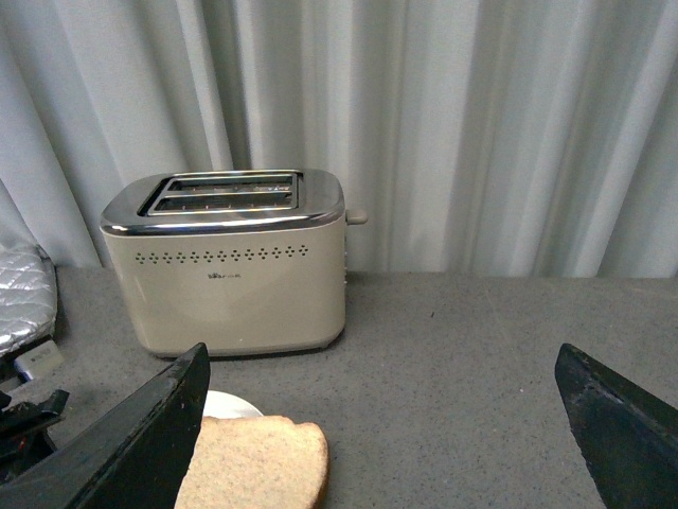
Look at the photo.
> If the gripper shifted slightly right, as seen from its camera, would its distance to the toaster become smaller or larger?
Larger.
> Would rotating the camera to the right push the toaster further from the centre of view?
Yes.
